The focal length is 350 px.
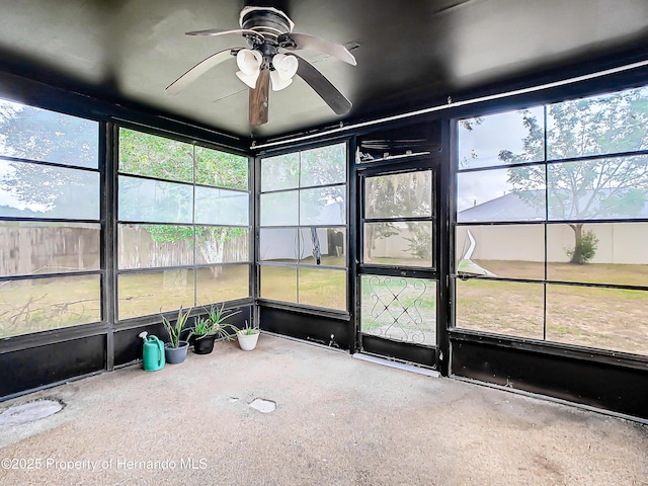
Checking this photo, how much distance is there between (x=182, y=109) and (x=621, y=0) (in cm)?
365

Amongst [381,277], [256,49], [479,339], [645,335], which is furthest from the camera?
[381,277]

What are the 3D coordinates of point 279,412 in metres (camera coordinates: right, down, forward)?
(-0.34, 1.30, 2.72)

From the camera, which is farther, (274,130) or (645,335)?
(274,130)

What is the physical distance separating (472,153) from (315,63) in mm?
1741

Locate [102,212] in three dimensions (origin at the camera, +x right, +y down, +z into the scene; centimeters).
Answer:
(-223, -31, 356)

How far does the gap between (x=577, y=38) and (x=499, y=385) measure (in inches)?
109

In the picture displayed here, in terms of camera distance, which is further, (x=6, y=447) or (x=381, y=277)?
(x=381, y=277)

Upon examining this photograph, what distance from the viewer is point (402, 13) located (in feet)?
6.79

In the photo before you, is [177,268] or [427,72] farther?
[177,268]

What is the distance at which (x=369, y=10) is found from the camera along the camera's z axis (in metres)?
2.04

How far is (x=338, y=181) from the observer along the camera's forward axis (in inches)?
171

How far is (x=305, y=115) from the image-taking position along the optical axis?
3961mm

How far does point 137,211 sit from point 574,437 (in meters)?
4.36

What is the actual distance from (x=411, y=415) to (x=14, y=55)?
399 centimetres

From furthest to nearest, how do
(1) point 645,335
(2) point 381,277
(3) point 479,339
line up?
(2) point 381,277
(3) point 479,339
(1) point 645,335

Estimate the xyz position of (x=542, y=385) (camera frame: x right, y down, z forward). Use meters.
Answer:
(1.85, 1.20, 2.99)

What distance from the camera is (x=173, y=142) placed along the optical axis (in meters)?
4.21

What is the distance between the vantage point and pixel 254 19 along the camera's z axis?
6.61 ft

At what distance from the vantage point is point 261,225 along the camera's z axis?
200 inches

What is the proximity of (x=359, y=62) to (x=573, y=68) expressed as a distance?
1.69m

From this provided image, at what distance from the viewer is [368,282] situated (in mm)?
4109

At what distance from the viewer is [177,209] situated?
426 cm
